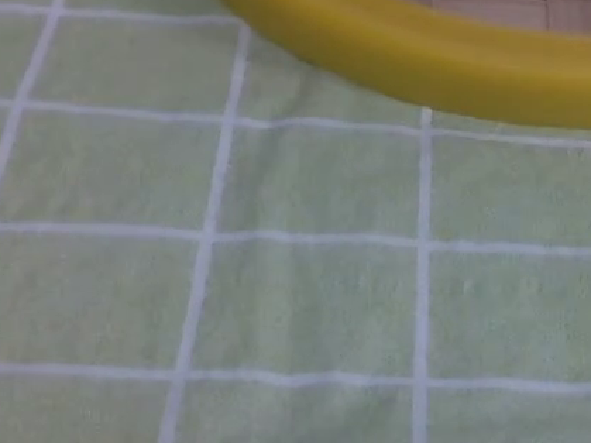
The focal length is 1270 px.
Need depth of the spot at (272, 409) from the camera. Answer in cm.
25.3cm.
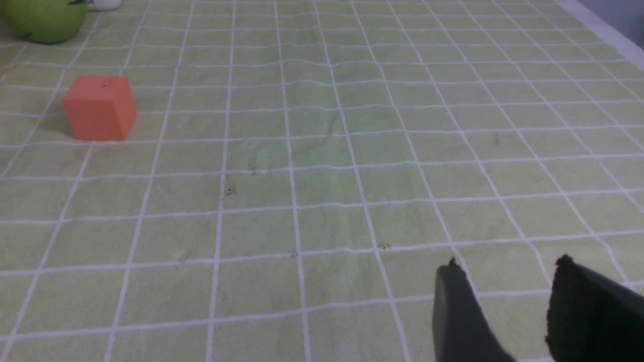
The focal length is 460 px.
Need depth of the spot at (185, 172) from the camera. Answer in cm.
36.0cm.
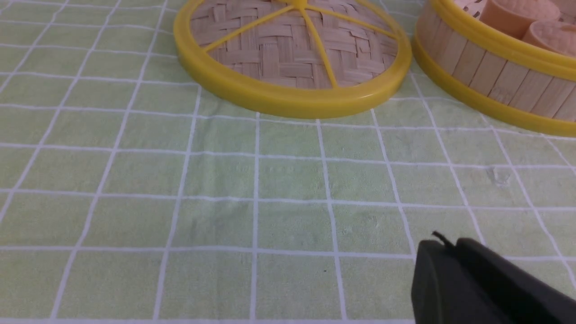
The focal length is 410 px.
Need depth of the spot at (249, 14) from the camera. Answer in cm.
36.1cm.
